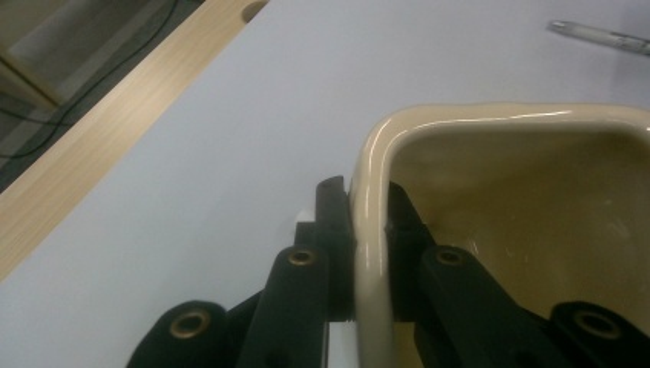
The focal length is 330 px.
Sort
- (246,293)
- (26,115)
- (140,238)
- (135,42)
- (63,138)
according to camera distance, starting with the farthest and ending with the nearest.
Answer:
(135,42)
(26,115)
(63,138)
(140,238)
(246,293)

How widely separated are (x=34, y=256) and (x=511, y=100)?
426 mm

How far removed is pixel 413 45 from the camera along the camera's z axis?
0.342 meters

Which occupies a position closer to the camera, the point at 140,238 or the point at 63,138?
the point at 140,238

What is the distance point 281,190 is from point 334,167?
0.161ft

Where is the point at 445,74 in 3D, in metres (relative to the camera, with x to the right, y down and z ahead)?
(0.116, -0.107, 0.321)

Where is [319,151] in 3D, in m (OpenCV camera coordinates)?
(-0.005, -0.029, 0.292)

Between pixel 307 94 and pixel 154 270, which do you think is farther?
pixel 307 94

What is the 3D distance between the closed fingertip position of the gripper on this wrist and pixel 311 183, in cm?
16.6

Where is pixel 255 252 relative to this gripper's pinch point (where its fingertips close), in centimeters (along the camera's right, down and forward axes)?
(-6.3, 4.4, 14.1)

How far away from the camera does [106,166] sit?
12.83 inches

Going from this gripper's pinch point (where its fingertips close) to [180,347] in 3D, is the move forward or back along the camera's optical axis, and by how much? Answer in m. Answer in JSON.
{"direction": "back", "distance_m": 0.059}

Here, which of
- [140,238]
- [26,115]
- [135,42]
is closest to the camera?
[140,238]

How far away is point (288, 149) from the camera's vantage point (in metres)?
0.295

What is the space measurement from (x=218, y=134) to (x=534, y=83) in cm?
29.8

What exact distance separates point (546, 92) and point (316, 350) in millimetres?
343

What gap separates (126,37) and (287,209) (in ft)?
4.966

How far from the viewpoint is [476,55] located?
0.329 m

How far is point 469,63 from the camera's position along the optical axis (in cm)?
32.6

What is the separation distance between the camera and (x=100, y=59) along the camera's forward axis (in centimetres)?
133.5

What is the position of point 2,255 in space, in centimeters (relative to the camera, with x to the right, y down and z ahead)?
(-28.4, 6.2, 29.1)

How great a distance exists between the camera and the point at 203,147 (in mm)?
302

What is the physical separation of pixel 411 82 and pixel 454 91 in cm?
4.1

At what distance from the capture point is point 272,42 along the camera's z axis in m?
0.359

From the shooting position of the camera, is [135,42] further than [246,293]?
Yes

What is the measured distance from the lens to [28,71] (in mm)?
1124

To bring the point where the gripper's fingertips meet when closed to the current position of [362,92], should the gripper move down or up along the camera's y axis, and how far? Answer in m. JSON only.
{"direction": "up", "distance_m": 0.095}
